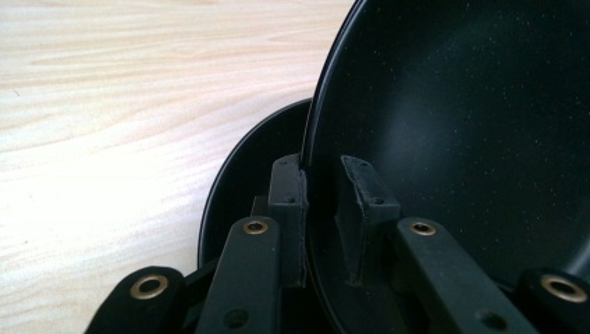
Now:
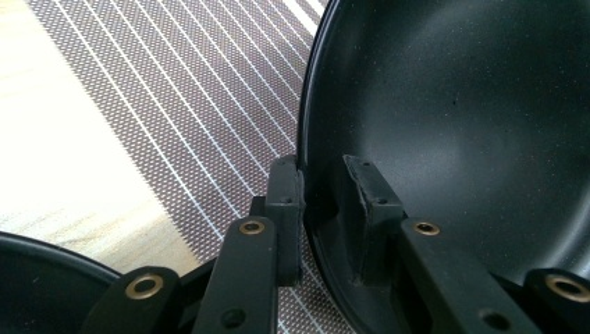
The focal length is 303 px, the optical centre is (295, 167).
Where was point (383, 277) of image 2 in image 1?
on the gripper
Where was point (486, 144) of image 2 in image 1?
out of view
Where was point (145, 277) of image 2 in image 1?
on the gripper
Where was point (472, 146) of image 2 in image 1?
out of view
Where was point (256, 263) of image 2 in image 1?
on the gripper
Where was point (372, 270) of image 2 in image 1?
on the gripper
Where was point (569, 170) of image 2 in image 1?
out of view
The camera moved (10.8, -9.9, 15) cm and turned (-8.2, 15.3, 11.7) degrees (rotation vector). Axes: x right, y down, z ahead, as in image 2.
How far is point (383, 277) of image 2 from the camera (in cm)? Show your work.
Same point in image 1: it moves with the camera, so can't triangulate
Depth by eye ≈ 8.0 cm
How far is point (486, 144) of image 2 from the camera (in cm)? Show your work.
Same point in image 1: out of view, so can't triangulate
Depth by eye ≈ 16.3 cm
